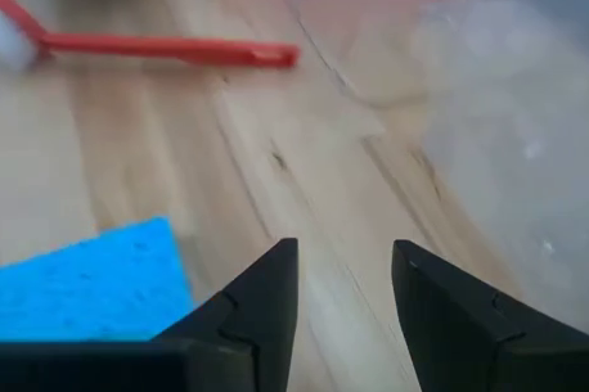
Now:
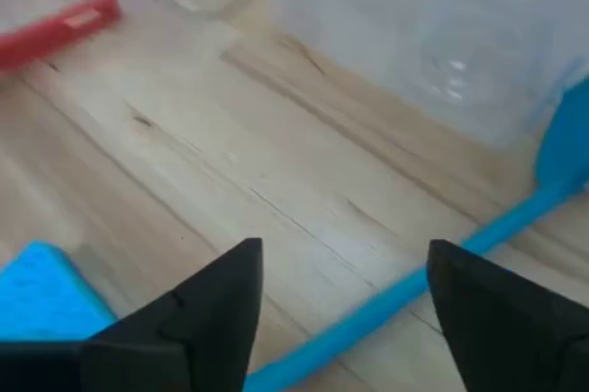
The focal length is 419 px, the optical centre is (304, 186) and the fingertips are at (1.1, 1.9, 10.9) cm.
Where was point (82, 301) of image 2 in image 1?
[181, 285]
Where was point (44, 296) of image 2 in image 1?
[153, 266]
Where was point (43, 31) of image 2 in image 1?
[232, 50]
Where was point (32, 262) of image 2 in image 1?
[152, 231]
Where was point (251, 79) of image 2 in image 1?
[379, 171]
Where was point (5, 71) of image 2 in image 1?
[188, 64]
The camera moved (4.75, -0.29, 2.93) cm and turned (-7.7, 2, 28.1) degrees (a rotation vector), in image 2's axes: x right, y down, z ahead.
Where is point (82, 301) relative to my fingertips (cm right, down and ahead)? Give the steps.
Same point in image 1: (181, 285)
Lens distortion: small
Corrected for the turn = (181, 285) rotated by (7.7, -2, -28.1) degrees = (216, 278)
Shift in x = 216 − 82 = 134 px
Pixels from centre = 216 − 304 = -88 px
Depth = (focal length × move right − pixels from centre × move ahead) ÷ shift = (419 × 4.75 − (-88) × 2.93) ÷ 134 = (1990.25 − (-257.84)) ÷ 134 = 2248.09 ÷ 134 = 16.8 cm
Right of the camera = (x − centre x) × depth ÷ focal length = (82 − 304) × 16.8 ÷ 419 = -8.9 cm
Down from the camera = (y − centre y) × depth ÷ focal length = (301 − 186) × 16.8 ÷ 419 = 4.6 cm
Offset = (right, down, depth) − fingertips = (-8.9, 4.6, 16.8) − (1.1, 1.9, 10.9) = (-10.0, 2.7, 5.9) cm
Between the fingers? no
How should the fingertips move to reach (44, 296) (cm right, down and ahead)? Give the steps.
Same point in image 1: (153, 266)
Lens distortion: small
Corrected for the turn = (153, 266) rotated by (7.7, -2, -28.1) degrees = (183, 275)
Shift in x = 183 − 44 = 139 px
Pixels from centre = 183 − 304 = -121 px
Depth = (focal length × move right − pixels from centre × move ahead) ÷ shift = (419 × 4.75 − (-121) × 2.93) ÷ 139 = (1990.25 − (-354.53)) ÷ 139 = 2344.78 ÷ 139 = 16.9 cm
Right of the camera = (x − centre x) × depth ÷ focal length = (44 − 304) × 16.9 ÷ 419 = -10.5 cm
Down from the camera = (y − centre y) × depth ÷ focal length = (296 − 186) × 16.9 ÷ 419 = 4.4 cm
Offset = (right, down, depth) − fingertips = (-10.5, 4.4, 16.9) − (1.1, 1.9, 10.9) = (-11.6, 2.5, 6.0) cm
Between the fingers? no
